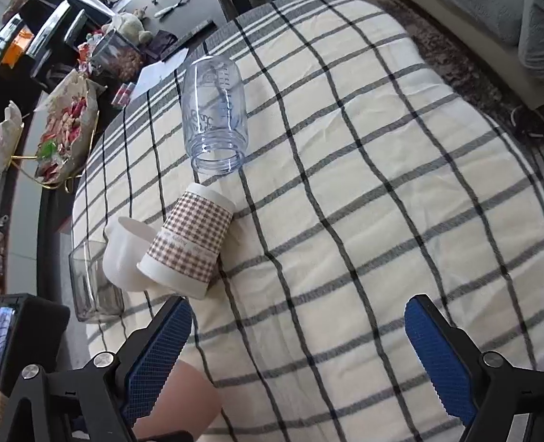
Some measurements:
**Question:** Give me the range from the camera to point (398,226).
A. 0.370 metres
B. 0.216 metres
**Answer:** B. 0.216 metres

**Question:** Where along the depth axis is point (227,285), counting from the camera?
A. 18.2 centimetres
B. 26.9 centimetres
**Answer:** B. 26.9 centimetres

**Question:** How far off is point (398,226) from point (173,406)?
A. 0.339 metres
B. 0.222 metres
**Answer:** B. 0.222 metres

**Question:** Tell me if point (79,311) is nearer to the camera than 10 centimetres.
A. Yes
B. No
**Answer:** B. No

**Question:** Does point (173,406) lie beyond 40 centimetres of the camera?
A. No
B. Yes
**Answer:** A. No

